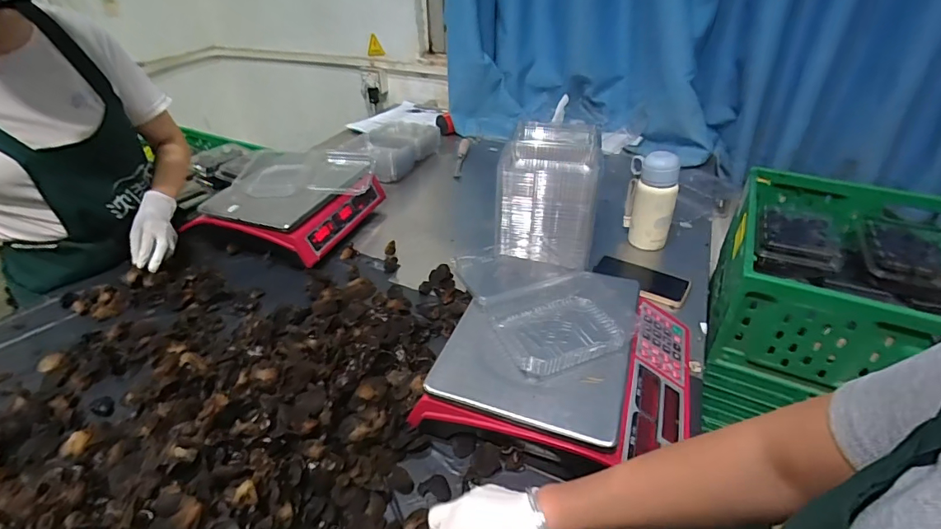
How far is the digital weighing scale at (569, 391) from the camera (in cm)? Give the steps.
Edges: (437, 355), (699, 428)
True size across the line of sight ~ 35.9 cm
Size in the image = sqrt((699 - 437)**2 + (428 - 355)**2) = 272 px
Focal length ~ 470 px
Depth = focal length * true size / size in the image = 470 * 35.9 / 272 = 62.0 cm
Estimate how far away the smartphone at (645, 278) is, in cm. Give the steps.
Edges: (599, 260), (686, 298)
True size across the line of sight ~ 17.2 cm
Size in the image = sqrt((686 - 599)**2 + (298 - 260)**2) = 95 px
Depth = focal length * true size / size in the image = 470 * 17.2 / 95 = 85.1 cm
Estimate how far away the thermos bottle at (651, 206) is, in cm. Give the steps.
Edges: (658, 150), (644, 251)
True size across the line of sight ~ 19.7 cm
Size in the image = sqrt((658 - 644)**2 + (251 - 150)**2) = 102 px
Depth = focal length * true size / size in the image = 470 * 19.7 / 102 = 90.8 cm
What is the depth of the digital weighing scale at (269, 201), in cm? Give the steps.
Edges: (179, 230), (385, 193)
True size across the line of sight ~ 44.5 cm
Size in the image = sqrt((385 - 179)**2 + (230 - 193)**2) = 209 px
Depth = focal length * true size / size in the image = 470 * 44.5 / 209 = 100.1 cm
